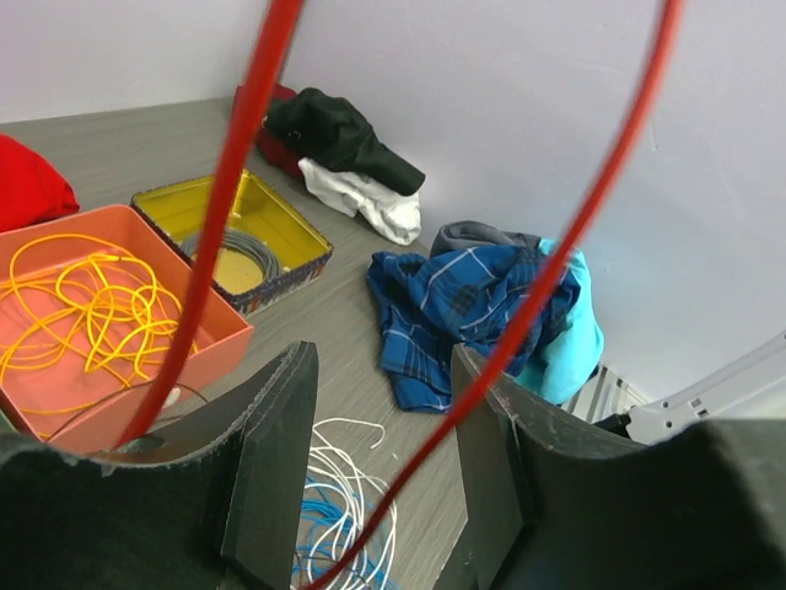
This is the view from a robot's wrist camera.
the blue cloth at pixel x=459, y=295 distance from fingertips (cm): 43.8
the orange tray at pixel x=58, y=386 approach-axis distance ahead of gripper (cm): 11.7
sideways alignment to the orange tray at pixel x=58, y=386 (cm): left by 27.5
